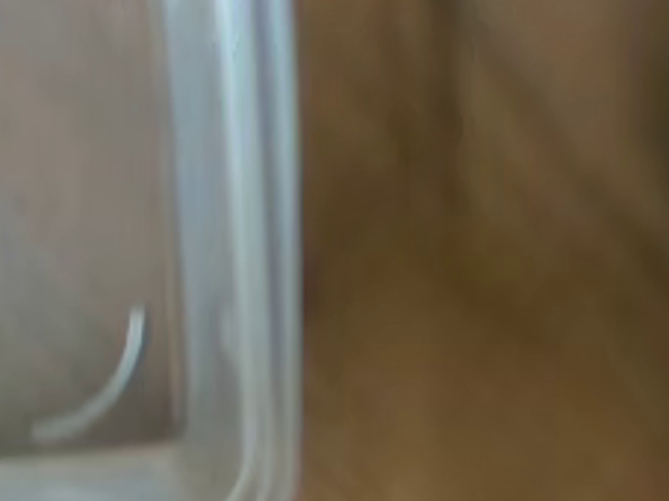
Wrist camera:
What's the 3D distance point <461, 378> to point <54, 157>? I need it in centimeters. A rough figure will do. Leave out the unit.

12

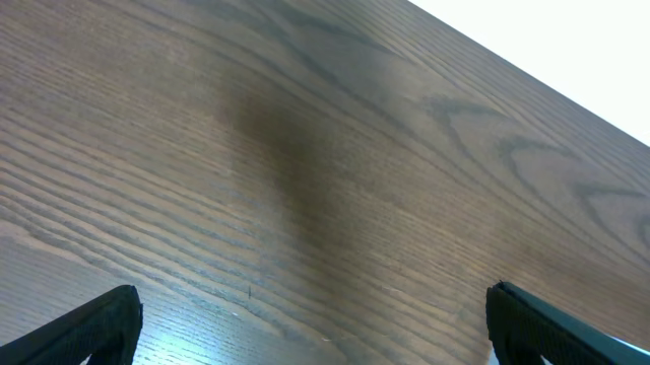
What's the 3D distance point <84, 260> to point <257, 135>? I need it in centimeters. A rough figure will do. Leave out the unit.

16

